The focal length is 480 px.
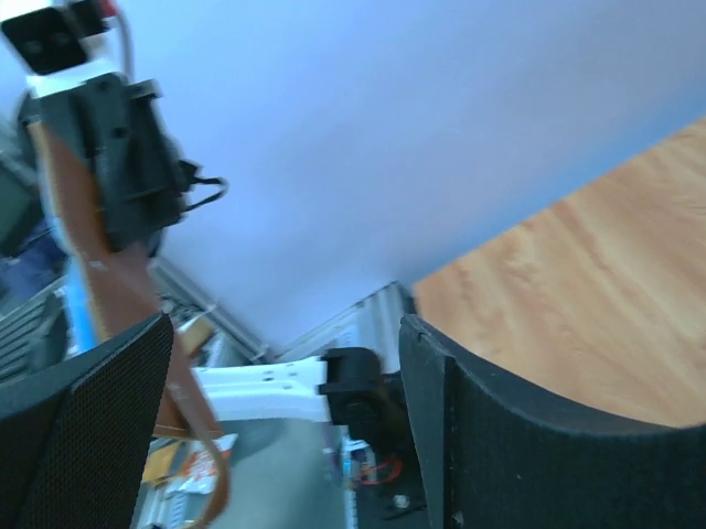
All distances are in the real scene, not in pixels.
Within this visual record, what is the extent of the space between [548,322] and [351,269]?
34.5 cm

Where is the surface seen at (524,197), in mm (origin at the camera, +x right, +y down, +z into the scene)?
(268, -106, 779)

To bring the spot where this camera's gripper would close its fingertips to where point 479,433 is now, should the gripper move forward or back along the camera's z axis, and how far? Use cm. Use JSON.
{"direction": "back", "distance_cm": 6.4}

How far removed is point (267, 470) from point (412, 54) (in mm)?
644

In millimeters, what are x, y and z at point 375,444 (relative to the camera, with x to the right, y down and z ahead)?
(25, 212, 565)

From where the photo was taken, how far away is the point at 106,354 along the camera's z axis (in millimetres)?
100

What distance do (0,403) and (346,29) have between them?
0.654 meters

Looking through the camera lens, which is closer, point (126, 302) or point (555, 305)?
point (126, 302)

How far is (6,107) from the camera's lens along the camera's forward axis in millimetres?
645

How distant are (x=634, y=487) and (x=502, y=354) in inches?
23.34

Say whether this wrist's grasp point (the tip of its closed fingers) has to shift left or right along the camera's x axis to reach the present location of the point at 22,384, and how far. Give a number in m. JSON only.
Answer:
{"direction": "left", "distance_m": 0.042}

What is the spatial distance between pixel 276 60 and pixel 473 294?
1.435 feet

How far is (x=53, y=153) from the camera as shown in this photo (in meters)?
0.208

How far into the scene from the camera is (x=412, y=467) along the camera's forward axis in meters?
0.568

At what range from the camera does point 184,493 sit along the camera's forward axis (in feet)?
2.622

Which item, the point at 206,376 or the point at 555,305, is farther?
the point at 555,305

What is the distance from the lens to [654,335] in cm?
51.7

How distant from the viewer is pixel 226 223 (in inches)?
30.71

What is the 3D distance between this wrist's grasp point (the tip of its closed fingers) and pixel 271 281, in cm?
71.4

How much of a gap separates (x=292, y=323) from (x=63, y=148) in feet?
2.309

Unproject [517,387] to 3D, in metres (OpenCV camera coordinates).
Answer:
(0.030, 0.023, 0.091)

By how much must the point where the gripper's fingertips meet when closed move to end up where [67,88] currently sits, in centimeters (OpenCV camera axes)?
(-15.6, -12.9, 12.9)

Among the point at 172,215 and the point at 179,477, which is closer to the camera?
the point at 172,215

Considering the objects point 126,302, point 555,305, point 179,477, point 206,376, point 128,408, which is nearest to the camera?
point 128,408

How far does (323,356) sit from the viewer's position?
0.558 meters

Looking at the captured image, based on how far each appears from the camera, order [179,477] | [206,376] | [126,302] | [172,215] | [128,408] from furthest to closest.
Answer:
[179,477]
[206,376]
[172,215]
[126,302]
[128,408]

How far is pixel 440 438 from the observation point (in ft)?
0.348
